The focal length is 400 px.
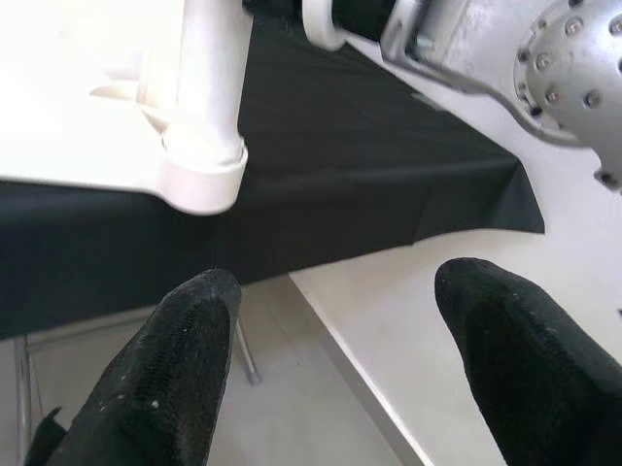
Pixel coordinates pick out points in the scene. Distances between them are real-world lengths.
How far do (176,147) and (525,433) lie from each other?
0.234 metres

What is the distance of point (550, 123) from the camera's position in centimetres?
16.7

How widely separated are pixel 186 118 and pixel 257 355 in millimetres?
774

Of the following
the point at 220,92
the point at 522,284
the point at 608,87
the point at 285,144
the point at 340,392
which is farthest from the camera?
the point at 340,392

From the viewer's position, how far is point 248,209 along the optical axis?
28.6cm

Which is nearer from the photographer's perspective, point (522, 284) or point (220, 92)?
point (522, 284)

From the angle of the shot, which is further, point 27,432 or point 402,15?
point 27,432

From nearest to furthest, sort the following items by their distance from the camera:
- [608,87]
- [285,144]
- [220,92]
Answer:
[608,87]
[220,92]
[285,144]

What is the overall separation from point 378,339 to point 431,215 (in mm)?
498

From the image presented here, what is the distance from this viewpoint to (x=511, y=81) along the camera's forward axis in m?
0.163

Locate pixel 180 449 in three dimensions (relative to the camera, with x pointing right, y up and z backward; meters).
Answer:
(-0.021, -0.034, -0.062)

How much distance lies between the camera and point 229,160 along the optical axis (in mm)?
258

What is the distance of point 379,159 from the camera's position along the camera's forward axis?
1.360 feet

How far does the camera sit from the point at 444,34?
0.163 meters

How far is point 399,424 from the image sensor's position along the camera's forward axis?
2.871 ft

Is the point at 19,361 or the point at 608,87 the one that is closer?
the point at 608,87

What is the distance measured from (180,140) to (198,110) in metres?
0.022

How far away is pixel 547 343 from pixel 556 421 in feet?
0.039

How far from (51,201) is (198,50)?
0.117m

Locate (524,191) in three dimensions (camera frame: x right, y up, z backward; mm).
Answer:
(289, 55, -550)

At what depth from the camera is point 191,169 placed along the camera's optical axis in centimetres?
24.2

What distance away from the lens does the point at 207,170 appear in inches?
9.71

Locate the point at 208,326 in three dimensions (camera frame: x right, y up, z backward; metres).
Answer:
(-0.020, -0.018, -0.076)
